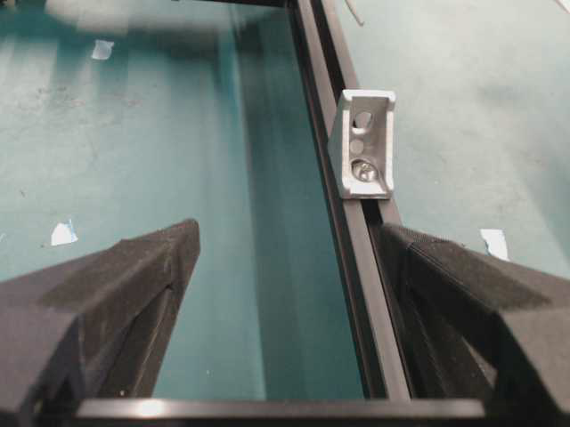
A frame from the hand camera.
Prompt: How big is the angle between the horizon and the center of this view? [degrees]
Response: Roughly 48°.

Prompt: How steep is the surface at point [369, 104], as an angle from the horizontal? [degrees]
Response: Roughly 85°.

